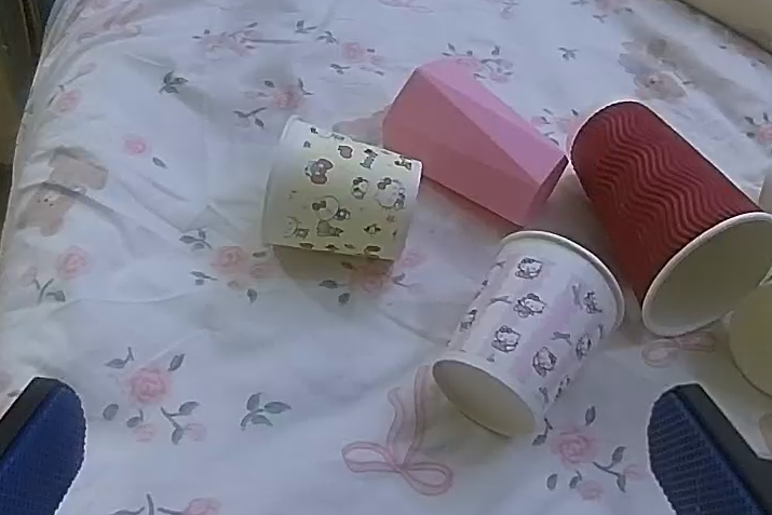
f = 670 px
Keeping the pink-print cup located at <550, 300> where it is, which way must the small patterned cup located at <339, 192> be moved to reach it, right or left?

Right

To reach the red cup located at <693, 241>, does the small patterned cup located at <339, 192> need to go left or right, judging by the image?

Right

Does the small patterned cup located at <339, 192> exceed the width that fits between gripper fingers opened to 3.7 cm? Yes or no?

Yes

Answer down or up: on screen, which way is the small patterned cup located at <339, 192> from the pink-print cup located at <550, 300>?

Up

